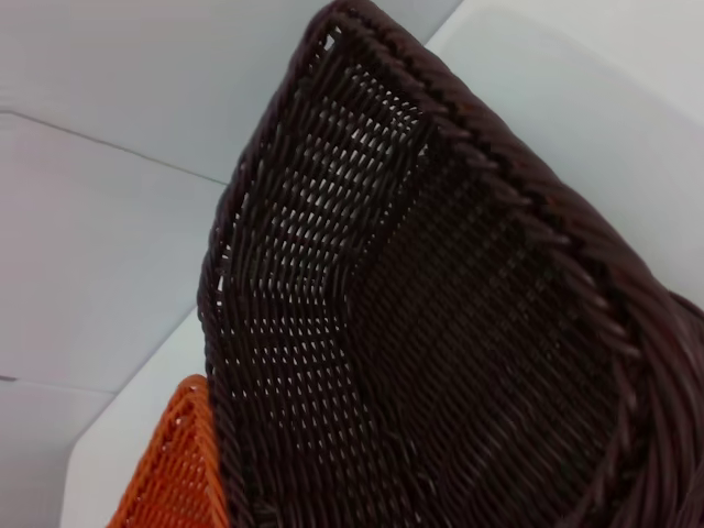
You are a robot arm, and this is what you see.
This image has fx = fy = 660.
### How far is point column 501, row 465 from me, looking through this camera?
285 millimeters

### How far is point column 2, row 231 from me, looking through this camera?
544 millimeters

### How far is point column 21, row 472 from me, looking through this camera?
981 millimeters

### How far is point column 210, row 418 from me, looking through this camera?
330 millimeters

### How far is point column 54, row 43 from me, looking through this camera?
410 millimeters

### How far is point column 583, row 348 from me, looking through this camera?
266 millimeters

